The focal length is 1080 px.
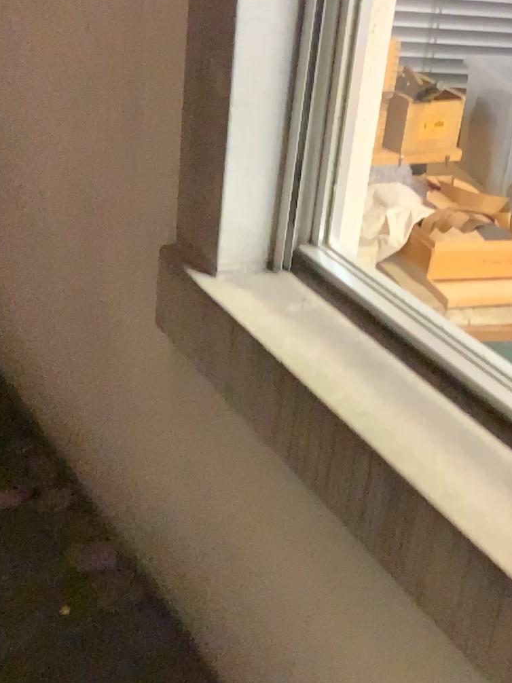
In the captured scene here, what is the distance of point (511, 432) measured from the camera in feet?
4.12

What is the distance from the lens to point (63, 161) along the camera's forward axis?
215 centimetres

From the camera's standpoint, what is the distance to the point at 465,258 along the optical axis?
223 centimetres

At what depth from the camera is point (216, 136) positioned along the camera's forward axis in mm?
1505

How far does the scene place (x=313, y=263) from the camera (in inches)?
64.1

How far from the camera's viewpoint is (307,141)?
5.18 ft

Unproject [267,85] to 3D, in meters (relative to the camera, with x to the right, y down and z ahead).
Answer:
(0.02, -0.35, 1.52)

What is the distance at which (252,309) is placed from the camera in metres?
1.50

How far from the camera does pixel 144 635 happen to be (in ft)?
6.34

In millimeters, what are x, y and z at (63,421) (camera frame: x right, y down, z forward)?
(-431, 180, 2424)

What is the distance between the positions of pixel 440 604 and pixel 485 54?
2.50 m

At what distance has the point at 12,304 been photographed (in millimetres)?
2651

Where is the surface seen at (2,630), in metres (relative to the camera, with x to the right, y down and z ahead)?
(-0.46, 0.52, 1.92)

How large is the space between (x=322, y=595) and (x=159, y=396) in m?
0.56
